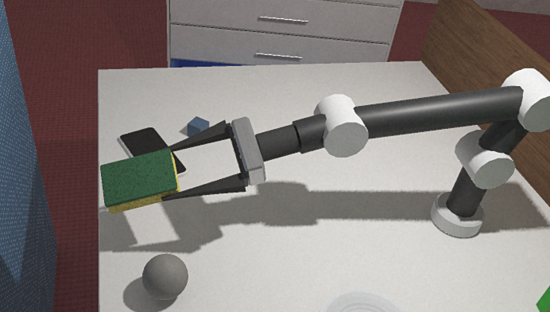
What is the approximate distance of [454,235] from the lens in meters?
0.95

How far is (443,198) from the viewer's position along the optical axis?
0.98m

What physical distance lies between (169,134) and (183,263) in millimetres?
385

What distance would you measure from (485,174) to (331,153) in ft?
0.85

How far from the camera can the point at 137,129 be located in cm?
108.4

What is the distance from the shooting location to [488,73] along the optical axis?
119.9 centimetres

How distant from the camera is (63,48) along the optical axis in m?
2.48

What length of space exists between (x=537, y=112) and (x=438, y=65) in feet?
2.02

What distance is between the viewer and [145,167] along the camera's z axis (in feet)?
2.58

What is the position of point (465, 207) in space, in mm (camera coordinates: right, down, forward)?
(330, 89, 929)

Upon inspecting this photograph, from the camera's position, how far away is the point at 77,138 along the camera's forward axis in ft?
6.51

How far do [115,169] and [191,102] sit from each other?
0.42 metres

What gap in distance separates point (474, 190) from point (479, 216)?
0.07 m

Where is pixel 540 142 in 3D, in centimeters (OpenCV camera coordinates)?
(52.3, -2.6, 106.3)

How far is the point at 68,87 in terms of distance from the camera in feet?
7.34

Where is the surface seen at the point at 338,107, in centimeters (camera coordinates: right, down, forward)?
(9.7, -7.3, 80.7)

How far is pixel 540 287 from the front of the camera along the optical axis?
2.903 feet
